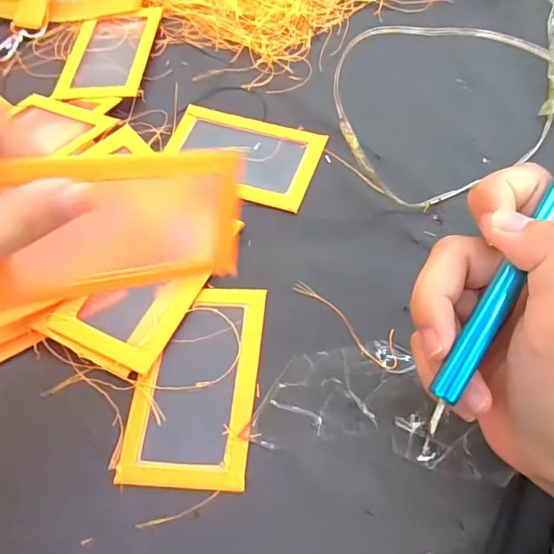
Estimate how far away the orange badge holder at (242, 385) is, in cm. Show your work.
Edges: (208, 288), (183, 489)
Real size ~ 10.7 cm
Apparent size = sqrt((208 - 183)**2 + (489 - 288)**2) = 203 px
Focal length ~ 460 px
Depth = focal length * real size / apparent size = 460 * 10.7 / 203 = 24.2 cm
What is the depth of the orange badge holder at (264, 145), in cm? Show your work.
Edges: (170, 137), (313, 175)
Real size ~ 9.8 cm
Apparent size = sqrt((313 - 170)**2 + (175 - 137)**2) = 148 px
Depth = focal length * real size / apparent size = 460 * 9.8 / 148 = 30.5 cm
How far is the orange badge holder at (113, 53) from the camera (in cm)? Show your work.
Edges: (52, 97), (161, 9)
Real size ~ 10.7 cm
Apparent size = sqrt((161 - 52)**2 + (97 - 9)**2) = 140 px
Depth = focal length * real size / apparent size = 460 * 10.7 / 140 = 35.2 cm
